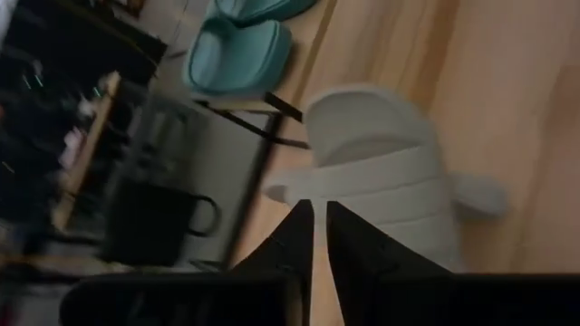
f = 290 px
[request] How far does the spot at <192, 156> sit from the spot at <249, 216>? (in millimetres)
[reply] The distance is about 2209 mm.
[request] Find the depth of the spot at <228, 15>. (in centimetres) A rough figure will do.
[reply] I'd say 41 cm.
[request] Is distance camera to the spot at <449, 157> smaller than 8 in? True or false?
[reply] False
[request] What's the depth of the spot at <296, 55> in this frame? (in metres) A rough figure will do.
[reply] Estimated at 0.34 m.
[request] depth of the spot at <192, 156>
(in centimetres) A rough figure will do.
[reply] Roughly 259 cm.
